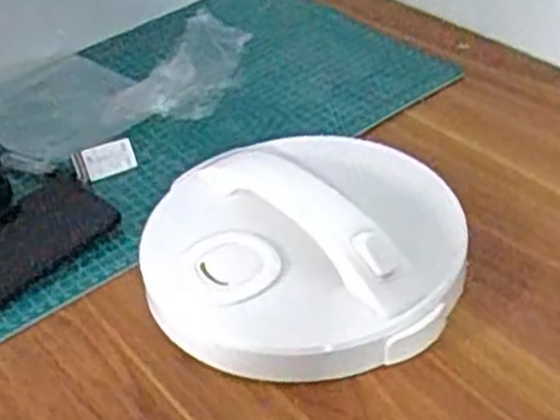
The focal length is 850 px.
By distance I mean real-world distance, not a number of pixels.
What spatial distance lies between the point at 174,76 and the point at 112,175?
0.374ft

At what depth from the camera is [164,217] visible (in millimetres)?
556

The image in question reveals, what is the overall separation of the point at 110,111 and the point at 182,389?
28.9cm

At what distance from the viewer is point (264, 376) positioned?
0.470m

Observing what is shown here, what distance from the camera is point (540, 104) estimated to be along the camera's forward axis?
65.8 centimetres

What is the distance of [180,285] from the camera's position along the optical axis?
50.0cm

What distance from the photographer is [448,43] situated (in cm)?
72.3

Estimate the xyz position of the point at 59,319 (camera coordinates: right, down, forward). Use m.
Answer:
(-0.137, 0.069, 0.530)

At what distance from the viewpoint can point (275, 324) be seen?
465 millimetres

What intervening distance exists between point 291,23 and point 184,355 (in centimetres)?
39.2

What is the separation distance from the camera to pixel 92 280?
558mm

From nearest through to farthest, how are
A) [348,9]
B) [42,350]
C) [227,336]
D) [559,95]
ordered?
[227,336] → [42,350] → [559,95] → [348,9]

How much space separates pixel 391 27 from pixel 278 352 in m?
0.410

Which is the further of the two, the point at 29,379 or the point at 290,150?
the point at 290,150

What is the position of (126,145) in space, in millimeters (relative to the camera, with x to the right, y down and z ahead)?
(-115, -48, 640)

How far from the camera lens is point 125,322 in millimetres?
521

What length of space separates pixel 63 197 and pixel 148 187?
2.46 inches

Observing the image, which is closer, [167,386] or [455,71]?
[167,386]

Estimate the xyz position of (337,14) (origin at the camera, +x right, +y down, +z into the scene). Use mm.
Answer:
(54, -184, 804)

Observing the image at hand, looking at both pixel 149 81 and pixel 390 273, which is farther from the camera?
pixel 149 81

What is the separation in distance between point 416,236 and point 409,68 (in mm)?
249

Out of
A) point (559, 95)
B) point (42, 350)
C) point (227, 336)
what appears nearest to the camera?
point (227, 336)

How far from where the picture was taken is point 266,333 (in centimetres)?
46.3
